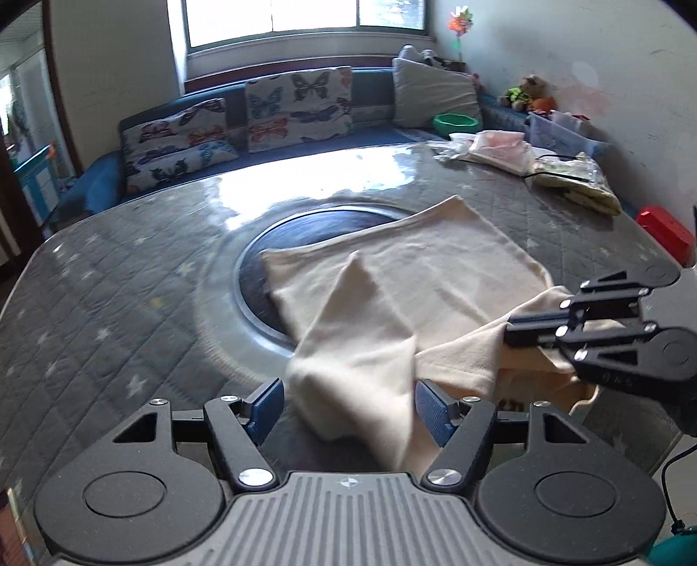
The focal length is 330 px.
From this vantage point, how far off is the grey quilted table located at [109, 305]? No need to be exact. -> 0.32 metres
Let me know the depth of the dark round inset located at [305, 227]. No need to be exact. -> 0.41 metres
Let me know whether pixel [141, 120] is farther from the camera than 3 metres. Answer yes or no. -> no
Pixel [158, 377] or pixel [107, 220], which one's closer? -> pixel [158, 377]
Out of pixel [166, 393] and pixel [559, 206], which one is the farther away? -> pixel [559, 206]
How much distance separates the camera from pixel [549, 324]? No need to be exact. -> 0.19 metres
